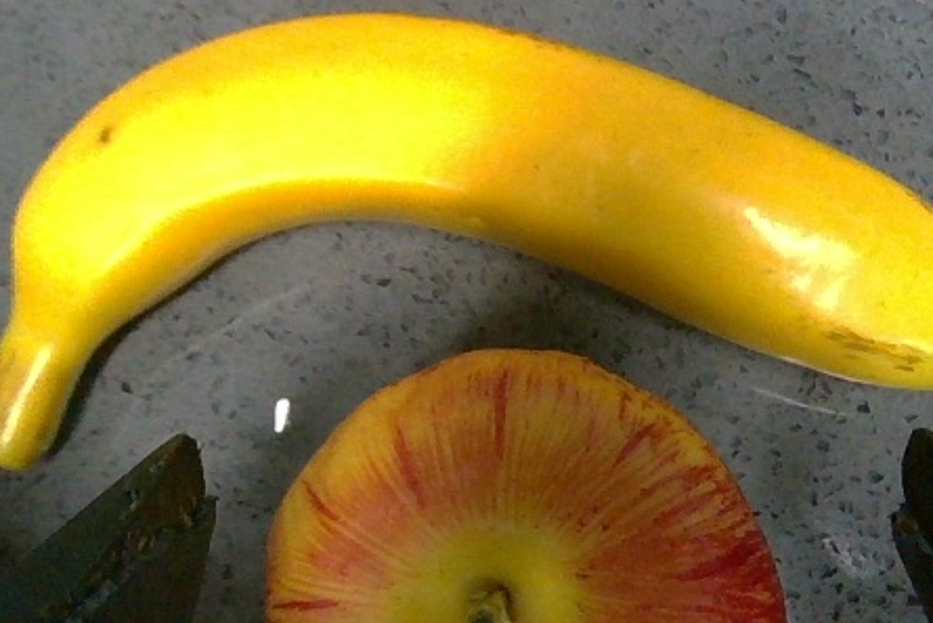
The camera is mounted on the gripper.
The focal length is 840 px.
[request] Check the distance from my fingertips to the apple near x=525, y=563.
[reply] roughly 14 mm
